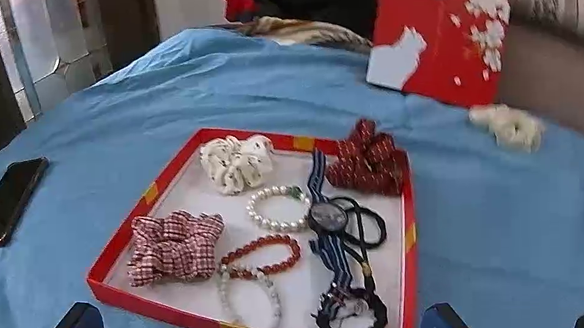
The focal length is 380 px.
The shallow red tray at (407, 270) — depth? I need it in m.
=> Close to 0.306 metres.
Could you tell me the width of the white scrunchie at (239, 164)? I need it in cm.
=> Something like 7.5 centimetres.
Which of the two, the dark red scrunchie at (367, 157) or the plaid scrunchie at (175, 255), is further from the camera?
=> The dark red scrunchie is the farther one.
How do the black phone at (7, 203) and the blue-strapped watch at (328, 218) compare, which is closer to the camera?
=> The closer one is the blue-strapped watch.
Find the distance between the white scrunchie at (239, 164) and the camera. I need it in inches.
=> Somewhere near 15.5 inches.
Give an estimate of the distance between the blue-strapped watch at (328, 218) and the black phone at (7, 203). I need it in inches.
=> Somewhere around 15.9 inches.
